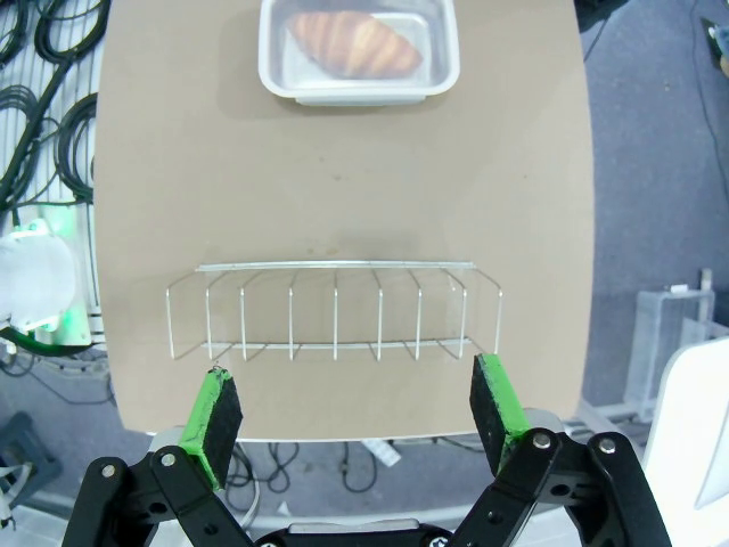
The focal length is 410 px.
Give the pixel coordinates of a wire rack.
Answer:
(336, 313)

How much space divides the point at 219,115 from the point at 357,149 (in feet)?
0.540

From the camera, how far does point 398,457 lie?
154.8 cm

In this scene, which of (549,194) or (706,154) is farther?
(706,154)

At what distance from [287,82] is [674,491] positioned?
0.893 m

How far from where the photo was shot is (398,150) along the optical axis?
43.0 cm

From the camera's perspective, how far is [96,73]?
526 millimetres

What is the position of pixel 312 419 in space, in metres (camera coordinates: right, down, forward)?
(-0.065, 0.159, 0.453)

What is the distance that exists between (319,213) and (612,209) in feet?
4.248

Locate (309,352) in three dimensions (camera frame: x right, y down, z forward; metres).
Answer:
(-0.066, 0.079, 0.446)

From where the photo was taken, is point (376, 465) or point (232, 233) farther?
point (376, 465)

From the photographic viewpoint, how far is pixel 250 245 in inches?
17.14

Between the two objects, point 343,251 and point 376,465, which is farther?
point 376,465

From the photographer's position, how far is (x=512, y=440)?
0.323 ft

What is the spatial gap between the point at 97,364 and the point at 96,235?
54.80 inches

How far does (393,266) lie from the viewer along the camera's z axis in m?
0.437

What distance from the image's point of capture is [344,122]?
0.427m

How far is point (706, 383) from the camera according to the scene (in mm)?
506
